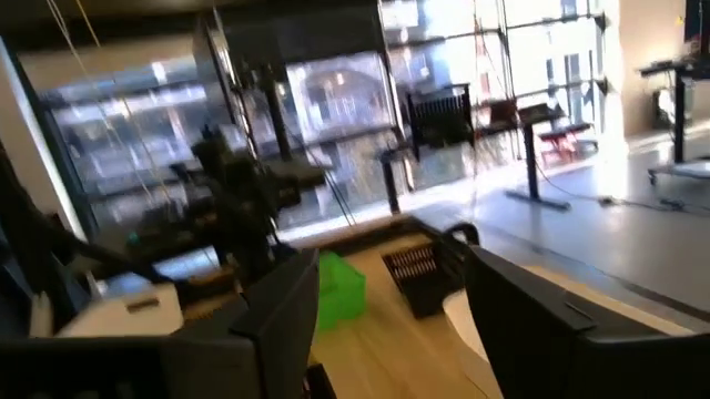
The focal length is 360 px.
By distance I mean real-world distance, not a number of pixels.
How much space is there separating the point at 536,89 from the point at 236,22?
3161mm

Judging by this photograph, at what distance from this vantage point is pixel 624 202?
2996mm

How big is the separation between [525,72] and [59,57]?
422.8 centimetres

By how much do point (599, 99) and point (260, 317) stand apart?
201.95 inches

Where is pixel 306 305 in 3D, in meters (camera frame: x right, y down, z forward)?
(-0.013, 0.025, 0.087)

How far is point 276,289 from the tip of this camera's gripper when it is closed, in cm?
4.4

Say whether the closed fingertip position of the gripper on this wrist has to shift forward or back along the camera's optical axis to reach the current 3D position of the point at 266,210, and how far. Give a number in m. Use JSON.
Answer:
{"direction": "forward", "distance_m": 0.497}

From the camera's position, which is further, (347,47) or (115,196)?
(347,47)

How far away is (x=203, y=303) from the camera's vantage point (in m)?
0.719

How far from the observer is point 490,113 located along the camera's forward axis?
3164 millimetres

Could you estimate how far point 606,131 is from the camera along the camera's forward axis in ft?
13.877

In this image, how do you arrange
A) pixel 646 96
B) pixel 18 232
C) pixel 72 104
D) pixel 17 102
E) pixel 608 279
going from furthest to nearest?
pixel 646 96 > pixel 72 104 > pixel 17 102 > pixel 608 279 > pixel 18 232

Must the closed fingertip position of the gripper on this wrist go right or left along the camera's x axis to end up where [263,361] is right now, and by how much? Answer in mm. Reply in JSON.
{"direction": "left", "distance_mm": 27}

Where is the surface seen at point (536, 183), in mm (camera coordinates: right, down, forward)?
(1714, -174, 3538)

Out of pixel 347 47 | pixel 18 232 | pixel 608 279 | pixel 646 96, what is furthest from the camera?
pixel 646 96

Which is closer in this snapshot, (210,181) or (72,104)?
(210,181)

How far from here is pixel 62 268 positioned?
66.2 centimetres

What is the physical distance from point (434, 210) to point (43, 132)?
3322mm

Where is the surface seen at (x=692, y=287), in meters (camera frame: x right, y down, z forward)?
(1.674, 0.437, 1.814)

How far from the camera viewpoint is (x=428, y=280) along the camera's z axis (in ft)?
2.035

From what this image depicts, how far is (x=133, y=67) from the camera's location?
280.5 centimetres

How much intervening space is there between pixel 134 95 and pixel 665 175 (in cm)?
462.4

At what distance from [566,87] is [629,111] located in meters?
0.764

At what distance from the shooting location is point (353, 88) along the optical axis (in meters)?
3.444

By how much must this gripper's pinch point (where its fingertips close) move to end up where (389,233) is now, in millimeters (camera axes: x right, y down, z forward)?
(58, 58, 761)

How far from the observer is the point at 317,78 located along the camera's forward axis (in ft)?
10.951

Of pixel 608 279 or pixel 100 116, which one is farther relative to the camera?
pixel 100 116
